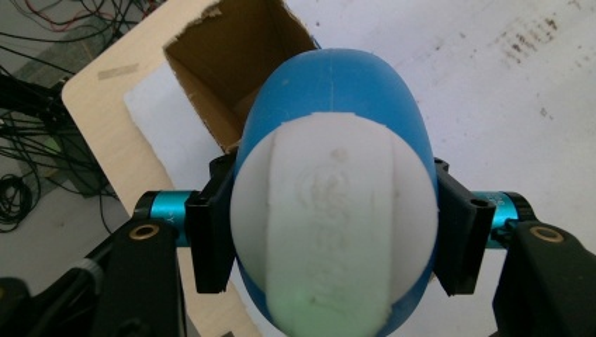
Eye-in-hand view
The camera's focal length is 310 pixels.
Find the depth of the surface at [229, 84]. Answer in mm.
324 mm
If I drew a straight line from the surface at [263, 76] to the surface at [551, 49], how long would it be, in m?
0.328 m
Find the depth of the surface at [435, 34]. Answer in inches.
14.3 in
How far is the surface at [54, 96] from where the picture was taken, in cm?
106.9 cm
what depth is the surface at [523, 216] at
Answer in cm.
7.8 cm
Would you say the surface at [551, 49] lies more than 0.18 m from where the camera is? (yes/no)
yes
